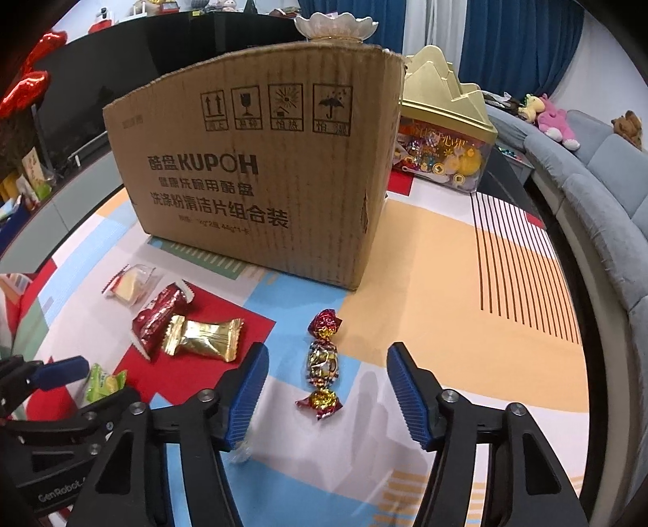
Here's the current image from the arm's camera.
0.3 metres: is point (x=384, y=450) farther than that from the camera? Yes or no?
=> No
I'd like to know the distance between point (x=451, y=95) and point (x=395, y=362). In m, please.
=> 0.311
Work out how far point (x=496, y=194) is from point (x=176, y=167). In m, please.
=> 0.405
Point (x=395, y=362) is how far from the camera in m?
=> 0.101
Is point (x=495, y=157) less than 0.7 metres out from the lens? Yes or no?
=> Yes
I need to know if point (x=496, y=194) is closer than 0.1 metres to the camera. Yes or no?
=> No
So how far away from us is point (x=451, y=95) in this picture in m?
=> 0.217
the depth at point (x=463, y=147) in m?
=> 0.248
